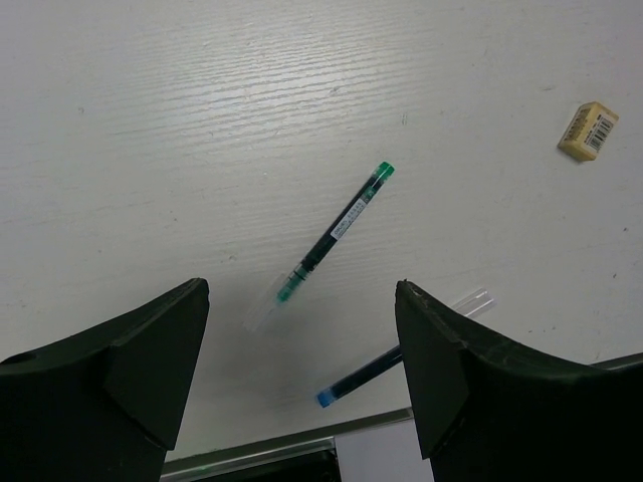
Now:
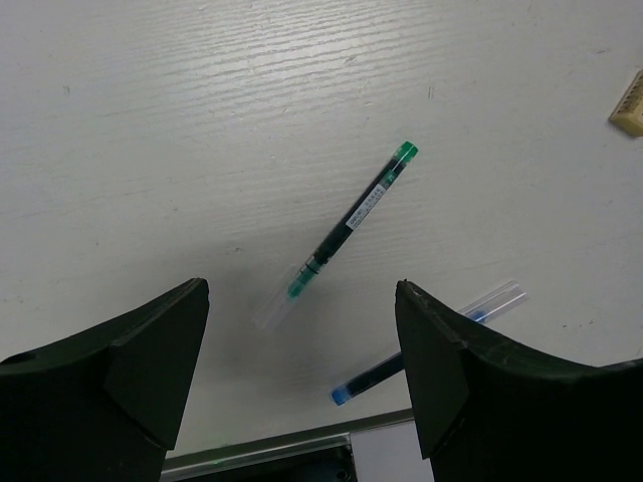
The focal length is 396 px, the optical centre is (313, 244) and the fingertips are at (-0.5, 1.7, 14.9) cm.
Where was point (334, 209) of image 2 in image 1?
[320, 222]
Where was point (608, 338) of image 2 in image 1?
[570, 343]
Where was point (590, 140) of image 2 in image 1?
[543, 163]
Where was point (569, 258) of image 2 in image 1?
[531, 268]
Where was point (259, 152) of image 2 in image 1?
[253, 169]
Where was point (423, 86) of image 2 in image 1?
[398, 115]
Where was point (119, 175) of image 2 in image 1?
[123, 187]
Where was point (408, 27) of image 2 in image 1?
[384, 64]
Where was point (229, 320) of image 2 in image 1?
[221, 325]
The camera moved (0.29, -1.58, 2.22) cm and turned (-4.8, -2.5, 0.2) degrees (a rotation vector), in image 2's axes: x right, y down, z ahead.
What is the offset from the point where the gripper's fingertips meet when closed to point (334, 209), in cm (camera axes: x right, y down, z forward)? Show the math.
Match in image 1: (320, 222)
Lens distortion: small
With the camera's turn undone = (320, 222) rotated by (4.8, 2.5, -0.2) degrees = (337, 188)
Disparity in y = 188 - 209 = -21 px
Pixels from centre = 188 - 244 = -56 px
Depth = (focal length * move down - pixels from centre * move ahead) / disparity = (396 * (-1.58) - (-56) * 2.22) / (-21) = (-625.68 - (-124.32)) / (-21) = -501.36 / (-21) = 23.9 cm
Right of the camera = (x - centre x) * depth / focal length = (334 - 313) * 23.9 / 396 = 1.3 cm
Down from the camera = (y - centre y) * depth / focal length = (209 - 244) * 23.9 / 396 = -2.1 cm
Offset = (right, down, depth) - fingertips = (1.3, -2.1, 23.9) - (-0.5, 1.7, 14.9) = (1.8, -3.8, 9.0) cm
If I closed now, would that point be between the fingertips? no
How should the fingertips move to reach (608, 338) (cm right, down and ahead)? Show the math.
Match in image 1: (570, 343)
Lens distortion: small
With the camera's turn undone = (570, 343) rotated by (4.8, 2.5, -0.2) degrees = (591, 310)
Disparity in y = 310 - 338 = -28 px
Pixels from centre = 310 - 244 = 66 px
Depth = (focal length * move down - pixels from centre * move ahead) / disparity = (396 * (-1.58) - 66 * 2.22) / (-28) = (-625.68 - 146.52) / (-28) = -772.2 / (-28) = 27.6 cm
Right of the camera: about 20.8 cm
Down from the camera: about 6.7 cm
Offset = (right, down, depth) - fingertips = (20.8, 6.7, 27.6) - (-0.5, 1.7, 14.9) = (21.3, 5.0, 12.7) cm
If I closed now, would that point be between the fingertips? no
